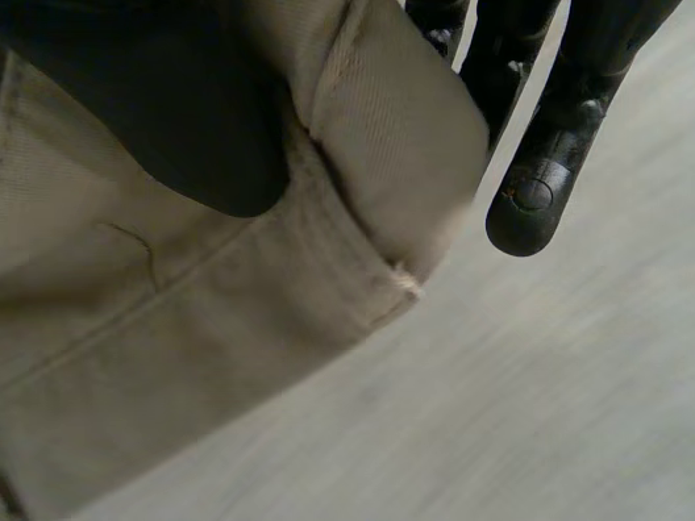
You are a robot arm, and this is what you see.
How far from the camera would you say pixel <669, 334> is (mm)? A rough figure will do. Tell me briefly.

It's about 572 millimeters away.

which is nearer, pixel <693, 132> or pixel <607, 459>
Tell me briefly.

Pixel <607, 459>, I think.

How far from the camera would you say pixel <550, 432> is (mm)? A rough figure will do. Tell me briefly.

It's roughly 551 millimeters from the lens.

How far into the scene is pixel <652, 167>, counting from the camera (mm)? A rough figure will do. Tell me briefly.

That's 619 millimeters.

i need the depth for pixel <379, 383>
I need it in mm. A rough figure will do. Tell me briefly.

567 millimeters.

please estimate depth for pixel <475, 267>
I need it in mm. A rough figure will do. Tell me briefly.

The depth is 596 millimeters.

